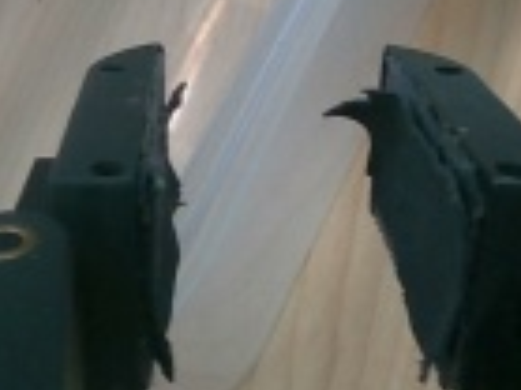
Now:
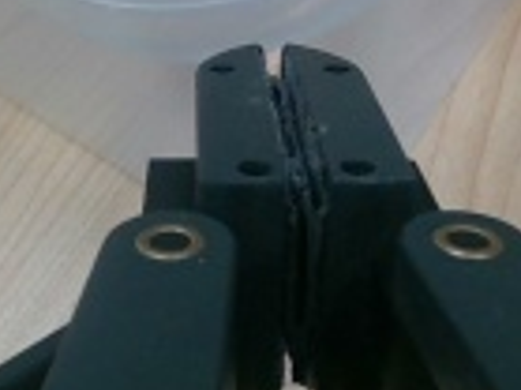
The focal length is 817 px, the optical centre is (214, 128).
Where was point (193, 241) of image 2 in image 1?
on the gripper
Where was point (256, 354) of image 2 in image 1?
on the gripper
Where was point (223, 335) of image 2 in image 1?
on the gripper
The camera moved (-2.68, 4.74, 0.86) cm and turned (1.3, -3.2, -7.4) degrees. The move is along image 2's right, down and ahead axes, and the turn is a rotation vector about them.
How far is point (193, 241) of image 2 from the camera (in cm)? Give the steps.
Same point in image 1: it moves with the camera, so can't triangulate
Depth by eye ≈ 7.7 cm
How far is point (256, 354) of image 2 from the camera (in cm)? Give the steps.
Same point in image 1: it moves with the camera, so can't triangulate
Depth by eye ≈ 8.8 cm
